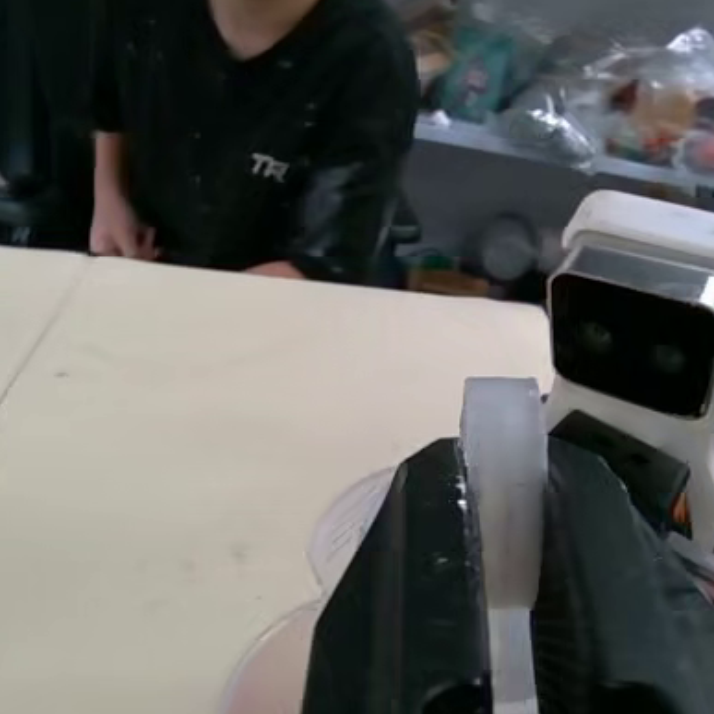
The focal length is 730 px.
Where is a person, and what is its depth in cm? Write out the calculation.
Location: (238, 111)
Edge pixels: (84, 99), (413, 128)
Size in the image = sqrt((413 - 84)^2 + (128 - 99)^2) = 330 px
True size: about 41.7 cm
Depth = focal length * true size / size in the image = 730 * 41.7 / 330 = 92.2 cm
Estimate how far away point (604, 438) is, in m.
0.191
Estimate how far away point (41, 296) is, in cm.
50.7
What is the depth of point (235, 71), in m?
0.840
